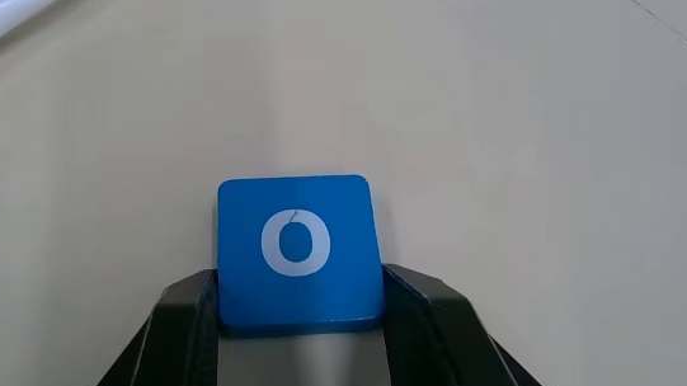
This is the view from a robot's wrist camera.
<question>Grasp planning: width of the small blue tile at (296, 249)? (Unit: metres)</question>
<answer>Roughly 0.031 m</answer>
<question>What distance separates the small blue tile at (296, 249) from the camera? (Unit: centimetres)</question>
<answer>Roughly 9.7 cm</answer>
